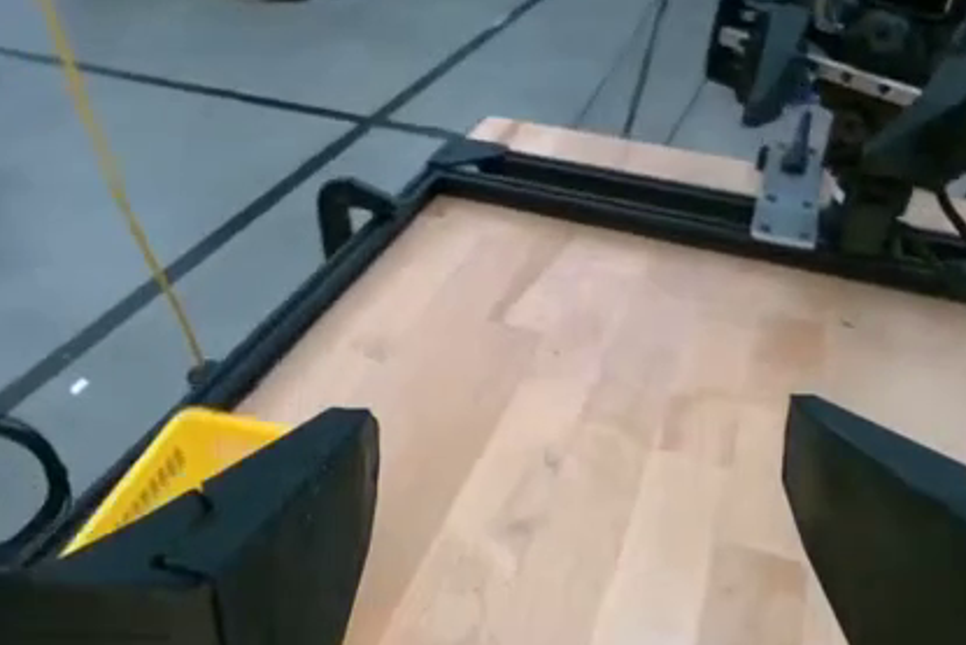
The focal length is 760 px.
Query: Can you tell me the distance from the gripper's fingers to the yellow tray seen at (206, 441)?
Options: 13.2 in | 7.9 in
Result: 13.2 in
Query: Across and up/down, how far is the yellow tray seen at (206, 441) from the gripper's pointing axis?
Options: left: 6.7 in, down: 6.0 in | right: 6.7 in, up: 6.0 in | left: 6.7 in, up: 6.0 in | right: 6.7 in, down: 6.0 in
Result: left: 6.7 in, down: 6.0 in
